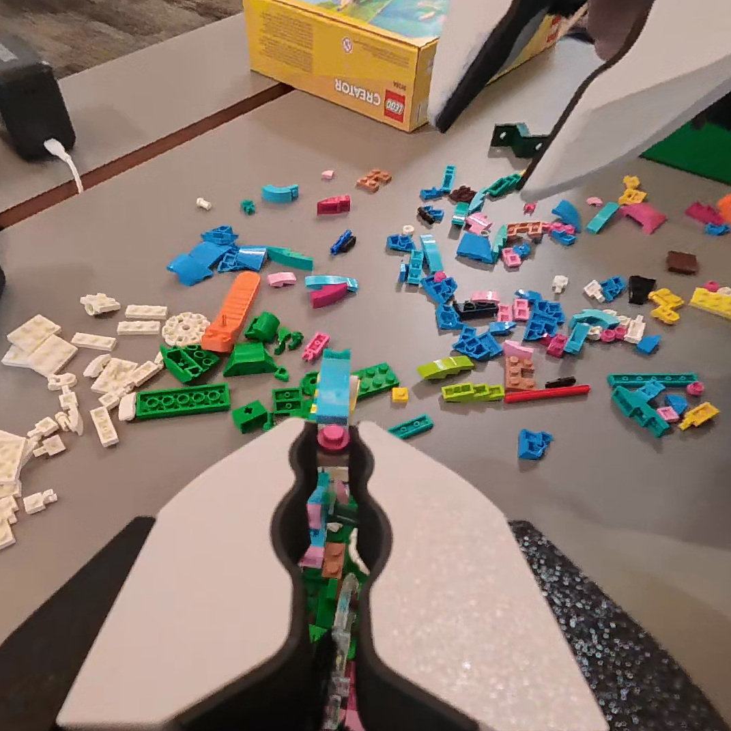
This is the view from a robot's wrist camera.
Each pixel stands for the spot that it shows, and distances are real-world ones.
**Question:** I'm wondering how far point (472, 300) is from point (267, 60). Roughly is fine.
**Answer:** 35 centimeters

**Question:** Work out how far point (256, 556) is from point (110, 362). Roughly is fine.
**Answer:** 25 centimeters

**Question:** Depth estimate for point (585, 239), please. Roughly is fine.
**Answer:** 42 centimeters

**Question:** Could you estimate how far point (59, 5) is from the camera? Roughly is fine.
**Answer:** 283 centimeters

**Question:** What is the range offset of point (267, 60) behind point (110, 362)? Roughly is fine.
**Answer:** 27 centimeters

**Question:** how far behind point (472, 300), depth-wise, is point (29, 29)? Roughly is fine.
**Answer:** 224 centimeters

